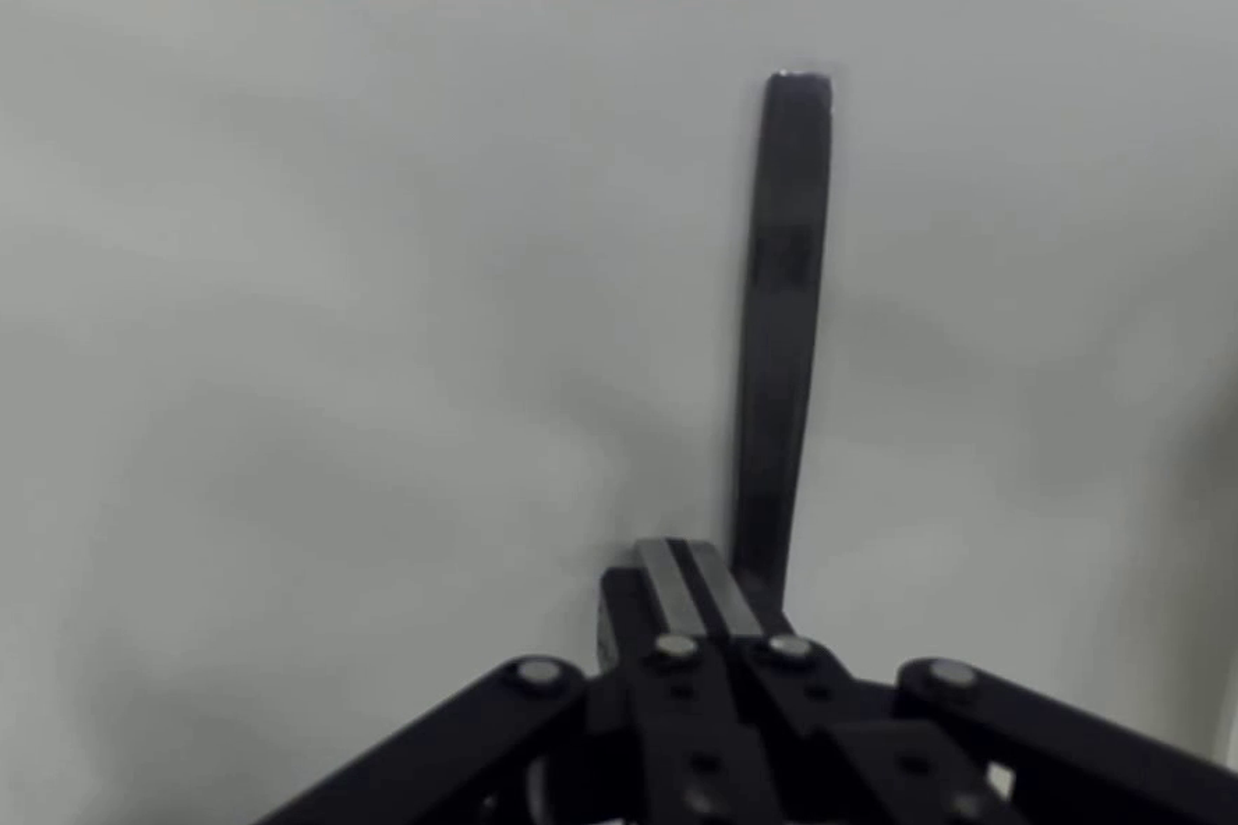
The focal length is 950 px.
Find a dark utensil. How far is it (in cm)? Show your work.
Location: (782, 322)
Opposite edges: (739, 332), (814, 339)
Span in pixels = √((814 − 739)² + (339 − 332)²) = 75 px
Physical span ≈ 1.2 cm
Distance = focal length × physical span ÷ span in pixels = 950 × 1.2 ÷ 75 = 15.2 cm
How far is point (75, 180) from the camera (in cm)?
15.7
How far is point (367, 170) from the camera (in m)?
0.154
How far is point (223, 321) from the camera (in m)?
0.161
